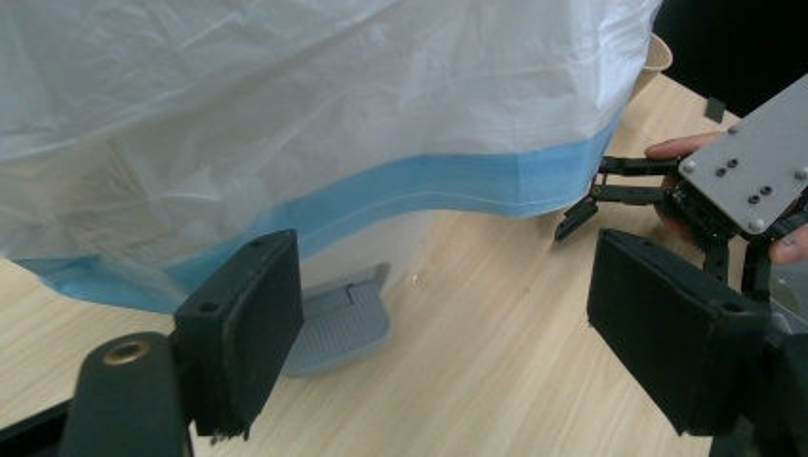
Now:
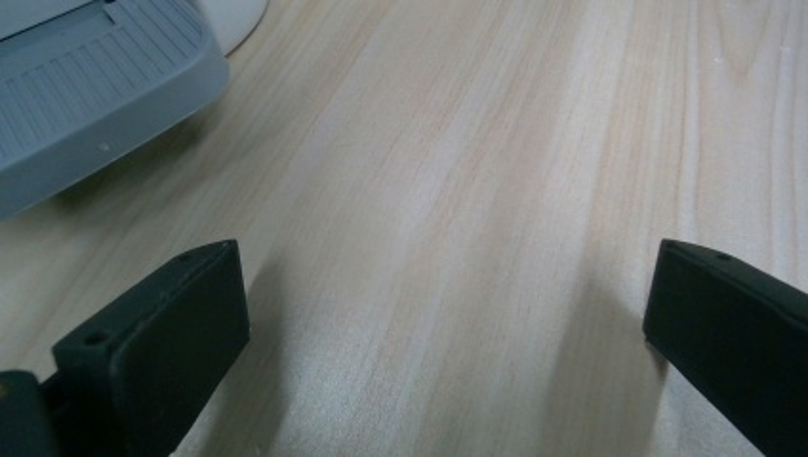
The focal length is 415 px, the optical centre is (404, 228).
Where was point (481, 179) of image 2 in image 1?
[471, 405]
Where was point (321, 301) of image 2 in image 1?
[390, 441]
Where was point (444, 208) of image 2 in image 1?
[451, 414]
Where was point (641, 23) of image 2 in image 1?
[577, 339]
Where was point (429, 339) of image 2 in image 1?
out of view
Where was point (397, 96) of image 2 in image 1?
[448, 344]
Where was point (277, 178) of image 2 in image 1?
[385, 371]
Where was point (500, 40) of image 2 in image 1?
[505, 326]
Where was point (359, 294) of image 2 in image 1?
[406, 443]
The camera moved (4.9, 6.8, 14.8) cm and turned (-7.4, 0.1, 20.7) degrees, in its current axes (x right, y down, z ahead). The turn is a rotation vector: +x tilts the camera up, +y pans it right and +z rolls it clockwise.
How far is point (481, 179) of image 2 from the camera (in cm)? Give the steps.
Match in image 1: (471, 405)
Lens distortion: small
Without the rotation = (471, 405) rotated by (7.4, -0.1, -20.7) degrees = (514, 313)
Parallax in y = 313 - 179 = 134 px
Pixels from centre = 313 - 228 = 85 px
Depth = (focal length · move down - pixels from centre · move ahead) / parallax = (415 · 6.8 - 85 · 14.8) / 134 = (2822 - 1258) / 134 = 1564 / 134 = 11.7 cm
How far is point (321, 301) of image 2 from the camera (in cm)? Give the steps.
Match in image 1: (390, 441)
Lens distortion: small
Without the rotation = (390, 441) rotated by (7.4, -0.1, -20.7) degrees = (453, 370)
Parallax in x = 453 - 321 = 132 px
Pixels from centre = 453 - 404 = 49 px
Depth = (focal length · move right - pixels from centre · move ahead) / parallax = (415 · 4.9 - 49 · 14.8) / 132 = (2033.5 - 725.2) / 132 = 1308.3 / 132 = 9.9 cm
